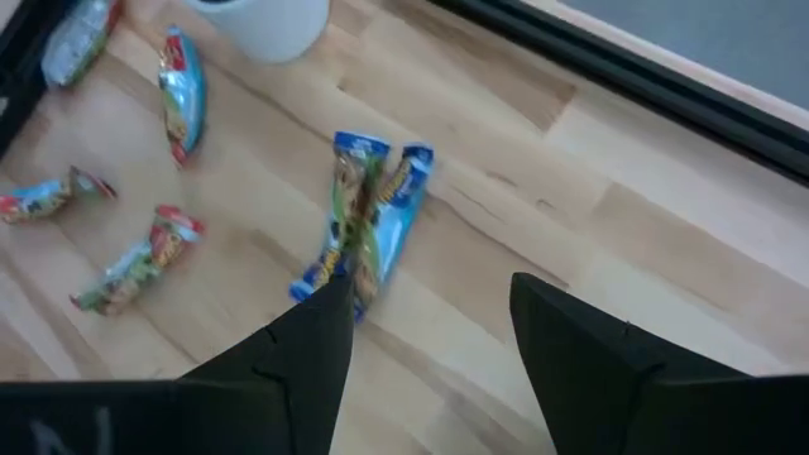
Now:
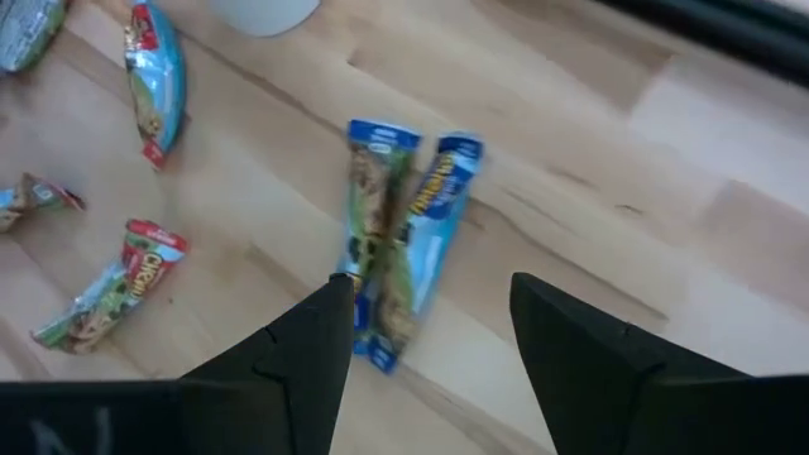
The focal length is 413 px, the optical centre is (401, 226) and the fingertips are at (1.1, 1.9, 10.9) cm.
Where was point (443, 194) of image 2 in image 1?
[403, 188]
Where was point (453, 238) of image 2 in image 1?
[412, 222]
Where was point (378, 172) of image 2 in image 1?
[356, 172]
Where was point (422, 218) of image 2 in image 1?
[388, 206]
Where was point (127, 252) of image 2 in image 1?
[154, 231]
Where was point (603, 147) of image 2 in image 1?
[527, 157]
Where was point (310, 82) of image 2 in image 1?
[307, 102]
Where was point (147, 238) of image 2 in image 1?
[171, 220]
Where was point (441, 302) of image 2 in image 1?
[401, 272]
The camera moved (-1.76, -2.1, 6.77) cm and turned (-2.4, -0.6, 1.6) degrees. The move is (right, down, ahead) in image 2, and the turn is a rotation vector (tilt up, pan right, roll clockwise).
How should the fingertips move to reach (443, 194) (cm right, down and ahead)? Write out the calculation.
In image 1: (403, 188)
Lens distortion: small
With the camera's turn undone = (403, 188) rotated by (2.4, 0.6, -1.6) degrees = (406, 170)
Shift in x = 406 - 443 = -37 px
Pixels from centre = 406 - 401 = 5 px
Depth = (focal length × move right - pixels from centre × move ahead) / shift = (413 × (-1.76) - 5 × 6.77) / (-37) = (-726.88 - 33.85) / (-37) = -760.73 / (-37) = 20.6 cm
Right of the camera = (x - centre x) × depth / focal length = (443 - 401) × 20.6 / 413 = 2.1 cm
Down from the camera = (y - centre y) × depth / focal length = (194 - 226) × 20.6 / 413 = -1.6 cm
Offset = (right, down, depth) - fingertips = (2.1, -1.6, 20.6) - (1.1, 1.9, 10.9) = (1.0, -3.5, 9.7) cm
Between the fingers? no
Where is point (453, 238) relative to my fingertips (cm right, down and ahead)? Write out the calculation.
In image 1: (412, 222)
Lens distortion: small
With the camera's turn undone = (412, 222) rotated by (2.4, 0.6, -1.6) degrees = (416, 204)
Shift in x = 416 - 453 = -37 px
Pixels from centre = 416 - 401 = 15 px
Depth = (focal length × move right - pixels from centre × move ahead) / shift = (413 × (-1.76) - 15 × 6.77) / (-37) = (-726.88 - 101.55) / (-37) = -828.43 / (-37) = 22.4 cm
Right of the camera = (x - centre x) × depth / focal length = (453 - 401) × 22.4 / 413 = 2.8 cm
Down from the camera = (y - centre y) × depth / focal length = (238 - 226) × 22.4 / 413 = 0.7 cm
Offset = (right, down, depth) - fingertips = (2.8, 0.7, 22.4) - (1.1, 1.9, 10.9) = (1.7, -1.2, 11.5) cm
Between the fingers? no
